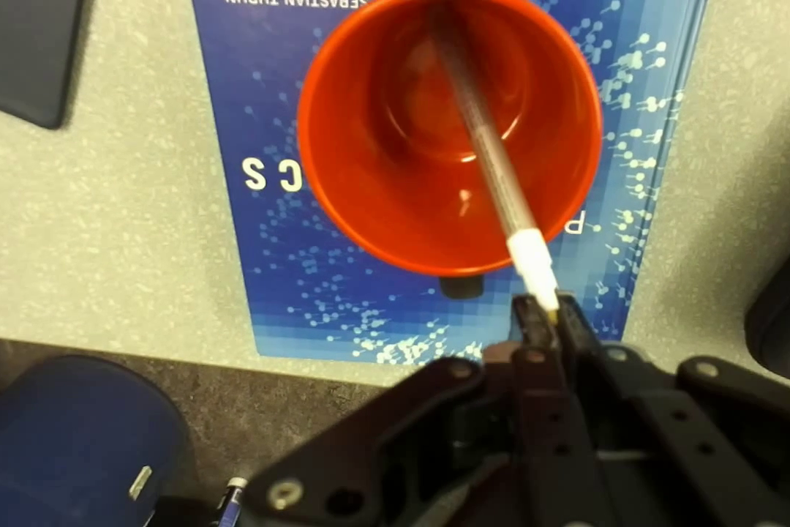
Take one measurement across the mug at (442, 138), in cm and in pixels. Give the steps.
True size ≈ 8.7 cm
Edges: (298, 138), (601, 138)
Size in the image = 601 - 298 = 303 px
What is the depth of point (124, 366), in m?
1.496
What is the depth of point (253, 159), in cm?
25.4
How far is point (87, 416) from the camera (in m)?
1.350
